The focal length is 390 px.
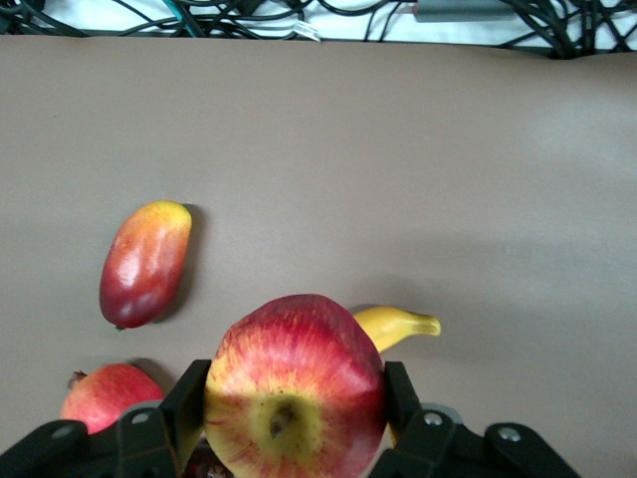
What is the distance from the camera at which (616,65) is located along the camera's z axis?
356 mm

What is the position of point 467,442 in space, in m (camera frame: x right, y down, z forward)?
(0.041, 0.056, 0.108)

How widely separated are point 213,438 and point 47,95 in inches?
16.47

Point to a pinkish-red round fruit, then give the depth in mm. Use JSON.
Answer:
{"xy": [107, 396], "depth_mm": 316}

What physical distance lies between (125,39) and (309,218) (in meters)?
0.262

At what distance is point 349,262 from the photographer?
367 mm

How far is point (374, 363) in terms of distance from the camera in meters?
0.140

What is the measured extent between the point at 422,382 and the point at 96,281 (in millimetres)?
335

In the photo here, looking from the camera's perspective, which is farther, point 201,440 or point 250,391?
point 201,440

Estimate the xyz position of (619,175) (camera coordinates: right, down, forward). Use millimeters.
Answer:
(275, -62, 352)

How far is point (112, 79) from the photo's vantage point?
387 millimetres

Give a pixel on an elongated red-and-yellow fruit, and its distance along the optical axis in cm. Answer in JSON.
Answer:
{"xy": [145, 262], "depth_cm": 32.6}

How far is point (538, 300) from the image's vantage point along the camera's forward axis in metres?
0.355

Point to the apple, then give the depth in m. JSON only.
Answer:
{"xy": [296, 383], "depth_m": 0.126}

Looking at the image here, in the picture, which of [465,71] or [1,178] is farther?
[1,178]

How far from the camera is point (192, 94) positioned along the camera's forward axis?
15.01 inches

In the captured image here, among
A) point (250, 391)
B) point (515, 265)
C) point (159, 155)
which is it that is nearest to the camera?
point (250, 391)

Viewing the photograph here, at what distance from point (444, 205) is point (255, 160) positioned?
0.610 feet

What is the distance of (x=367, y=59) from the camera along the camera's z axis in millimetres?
371

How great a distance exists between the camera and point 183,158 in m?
0.380
